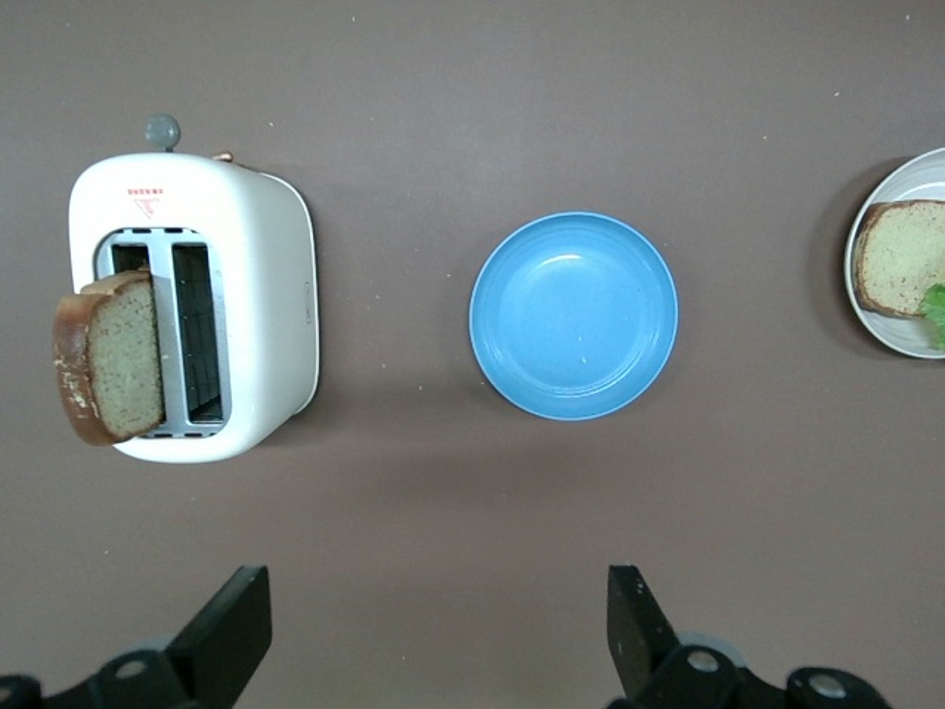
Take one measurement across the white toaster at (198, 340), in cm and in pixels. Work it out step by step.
Real size: about 21.6 cm
Opposite edges: (186, 155), (206, 461)
Size in the image = sqrt((206 - 186)^2 + (461 - 155)^2) = 307 px
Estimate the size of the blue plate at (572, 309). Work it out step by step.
Real size: about 19.7 cm
Opposite edges: (573, 213), (573, 420)
Size in the image = 420 - 213 = 207 px
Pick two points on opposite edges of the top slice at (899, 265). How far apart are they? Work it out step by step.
Real size: about 10.7 cm
Opposite edges: (899, 201), (899, 315)
Size in the image = 315 - 201 = 114 px
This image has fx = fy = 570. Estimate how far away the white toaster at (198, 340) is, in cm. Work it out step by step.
Depth = focal length * real size / size in the image = 570 * 21.6 / 307 = 40.1 cm
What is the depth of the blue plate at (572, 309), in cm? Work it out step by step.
Depth = focal length * real size / size in the image = 570 * 19.7 / 207 = 54.2 cm
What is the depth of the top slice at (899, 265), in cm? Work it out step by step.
Depth = focal length * real size / size in the image = 570 * 10.7 / 114 = 53.5 cm
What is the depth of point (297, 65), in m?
0.517
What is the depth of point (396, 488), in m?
0.591
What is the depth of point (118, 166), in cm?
37.7
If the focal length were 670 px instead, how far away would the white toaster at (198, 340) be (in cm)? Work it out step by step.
Depth = focal length * real size / size in the image = 670 * 21.6 / 307 = 47.1 cm
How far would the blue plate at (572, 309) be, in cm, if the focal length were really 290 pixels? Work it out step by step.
Depth = focal length * real size / size in the image = 290 * 19.7 / 207 = 27.6 cm
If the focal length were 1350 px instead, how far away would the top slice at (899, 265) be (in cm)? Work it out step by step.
Depth = focal length * real size / size in the image = 1350 * 10.7 / 114 = 126.7 cm
